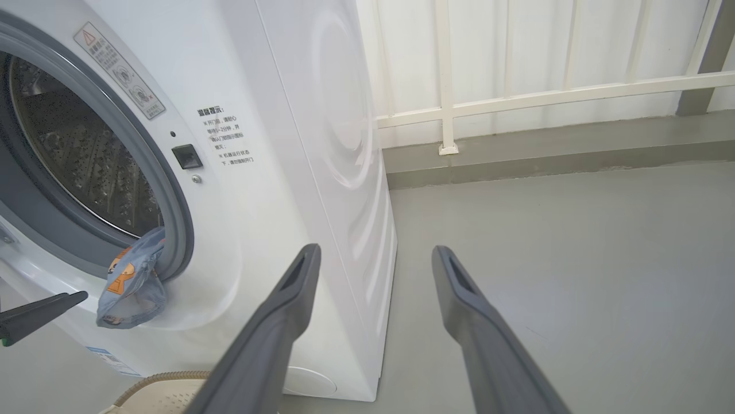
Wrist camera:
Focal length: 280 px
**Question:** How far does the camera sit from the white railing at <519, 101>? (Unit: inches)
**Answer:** Its depth is about 35.1 inches.

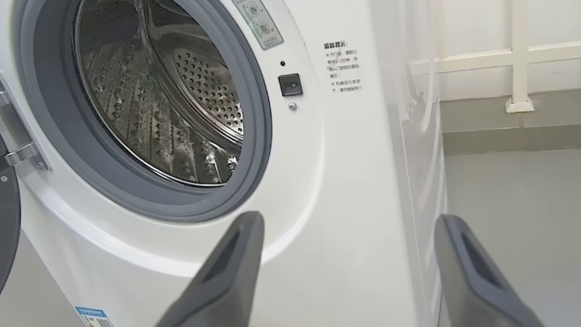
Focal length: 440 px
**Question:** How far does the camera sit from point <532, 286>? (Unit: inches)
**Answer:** Its depth is about 26.9 inches.

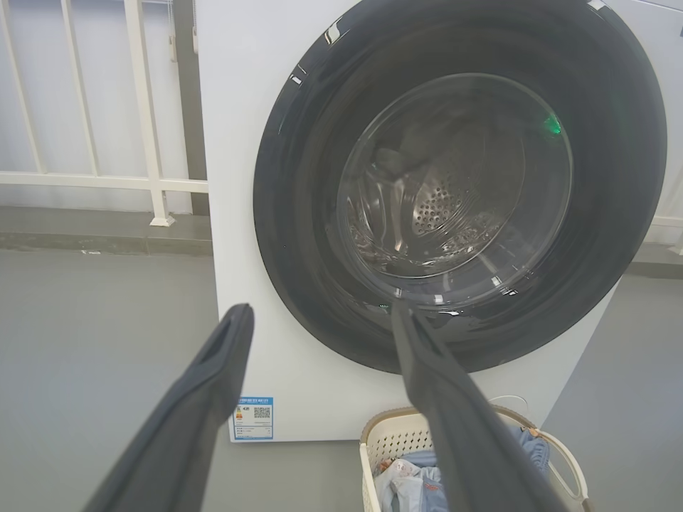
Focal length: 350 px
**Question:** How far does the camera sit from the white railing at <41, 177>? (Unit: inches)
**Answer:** Its depth is about 40.2 inches.

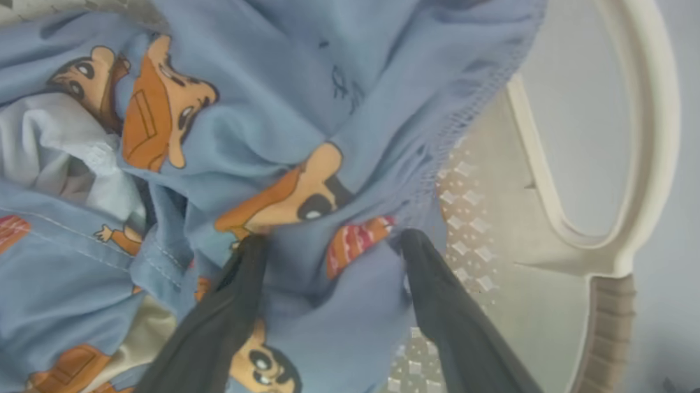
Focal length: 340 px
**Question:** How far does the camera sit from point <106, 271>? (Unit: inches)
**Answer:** Its depth is about 5.8 inches.

